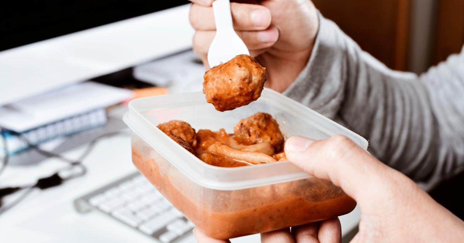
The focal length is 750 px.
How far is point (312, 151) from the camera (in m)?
0.436
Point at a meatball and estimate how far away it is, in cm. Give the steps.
Location: (234, 83)
Opposite edges: (206, 96), (265, 68)
Span in pixels = sqrt((265 - 206)^2 + (96 - 68)^2) = 65 px
Actual span ≈ 4.2 cm
Depth = focal length * actual span / span in pixels = 750 * 4.2 / 65 = 48.5 cm
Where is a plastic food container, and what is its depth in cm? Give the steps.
Location: (235, 185)
Opposite edges: (131, 137), (354, 202)
Span in pixels = sqrt((354 - 131)^2 + (202 - 137)^2) = 232 px
Actual span ≈ 14.2 cm
Depth = focal length * actual span / span in pixels = 750 * 14.2 / 232 = 45.9 cm
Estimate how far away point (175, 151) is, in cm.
46.7
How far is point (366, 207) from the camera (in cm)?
42.7
